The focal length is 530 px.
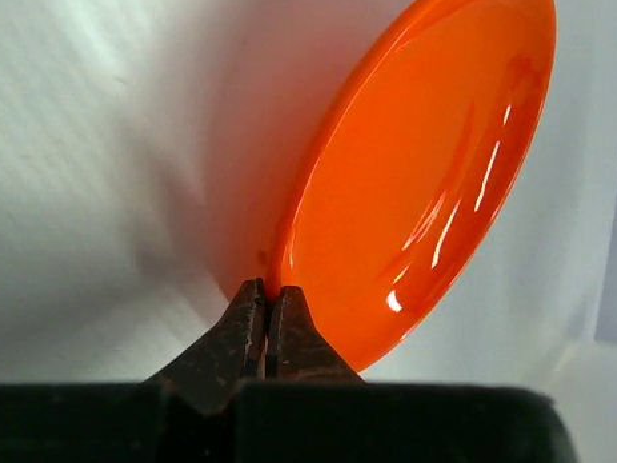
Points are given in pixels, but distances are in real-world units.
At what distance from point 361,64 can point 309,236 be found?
6.1 centimetres

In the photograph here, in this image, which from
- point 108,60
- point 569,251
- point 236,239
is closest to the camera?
point 108,60

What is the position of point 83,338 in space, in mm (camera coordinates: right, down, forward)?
(-57, 27, 129)

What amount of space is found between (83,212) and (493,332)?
14.37 inches

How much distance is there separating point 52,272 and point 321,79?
103mm

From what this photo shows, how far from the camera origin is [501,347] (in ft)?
1.454

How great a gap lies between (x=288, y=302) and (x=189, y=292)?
0.042 meters

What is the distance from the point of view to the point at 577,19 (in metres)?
0.371

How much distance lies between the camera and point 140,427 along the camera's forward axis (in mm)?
37

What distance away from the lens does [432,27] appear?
165 millimetres

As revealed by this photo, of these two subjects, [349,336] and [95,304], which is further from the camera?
[349,336]

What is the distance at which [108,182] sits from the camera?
12.4cm

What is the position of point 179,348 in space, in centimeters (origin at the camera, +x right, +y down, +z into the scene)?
(-3.9, 3.5, 15.6)

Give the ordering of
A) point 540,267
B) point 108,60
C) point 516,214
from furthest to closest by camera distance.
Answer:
1. point 540,267
2. point 516,214
3. point 108,60

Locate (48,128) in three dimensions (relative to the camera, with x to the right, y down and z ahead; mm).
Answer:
(-55, -22, 110)

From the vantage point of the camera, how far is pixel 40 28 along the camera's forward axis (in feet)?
0.339

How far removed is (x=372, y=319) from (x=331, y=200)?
6.7 cm

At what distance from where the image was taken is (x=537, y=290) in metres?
0.483

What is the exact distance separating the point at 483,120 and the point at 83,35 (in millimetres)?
159

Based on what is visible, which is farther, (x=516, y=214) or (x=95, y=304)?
(x=516, y=214)

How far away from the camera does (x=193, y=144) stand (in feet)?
0.461

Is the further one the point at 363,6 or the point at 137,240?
the point at 363,6

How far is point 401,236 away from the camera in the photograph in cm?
22.0
